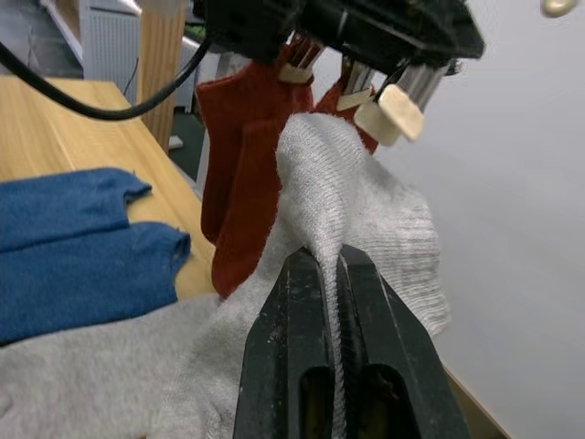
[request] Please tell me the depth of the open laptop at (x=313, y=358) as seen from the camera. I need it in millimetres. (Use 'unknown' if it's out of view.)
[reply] unknown
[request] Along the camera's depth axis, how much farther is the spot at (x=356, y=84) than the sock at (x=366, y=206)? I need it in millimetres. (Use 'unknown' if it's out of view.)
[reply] approximately 44 mm
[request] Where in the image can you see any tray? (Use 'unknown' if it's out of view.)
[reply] unknown
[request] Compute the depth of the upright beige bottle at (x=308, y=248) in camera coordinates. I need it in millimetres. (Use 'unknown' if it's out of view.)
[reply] unknown
